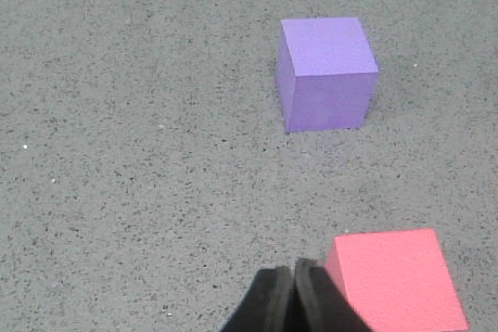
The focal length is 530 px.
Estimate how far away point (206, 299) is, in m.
0.329
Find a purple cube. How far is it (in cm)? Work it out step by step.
Pixel: (327, 74)
Endpoints: (324, 19), (329, 128)
Size in the image = √((329 − 324)² + (128 − 19)²) = 109 px
Actual size ≈ 8.3 cm
Depth = focal length × actual size ÷ size in the image = 530 × 8.3 ÷ 109 = 40.4 cm
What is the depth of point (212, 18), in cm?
48.7
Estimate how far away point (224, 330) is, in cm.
8.9
